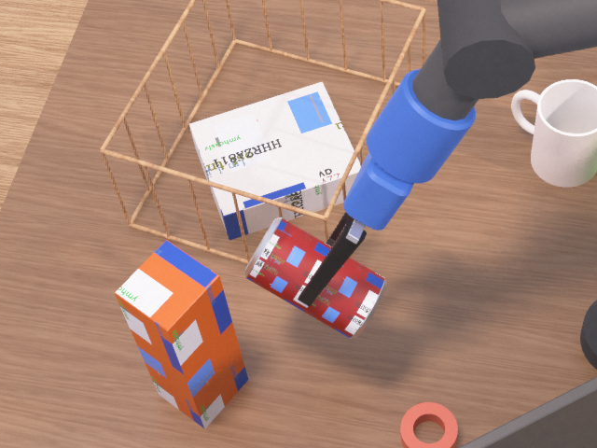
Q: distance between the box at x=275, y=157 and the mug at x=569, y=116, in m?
0.34 m
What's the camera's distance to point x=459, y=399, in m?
1.21 m
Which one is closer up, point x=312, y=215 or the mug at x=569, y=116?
point x=312, y=215
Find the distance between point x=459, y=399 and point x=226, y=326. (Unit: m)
0.26 m
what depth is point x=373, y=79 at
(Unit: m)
1.45 m
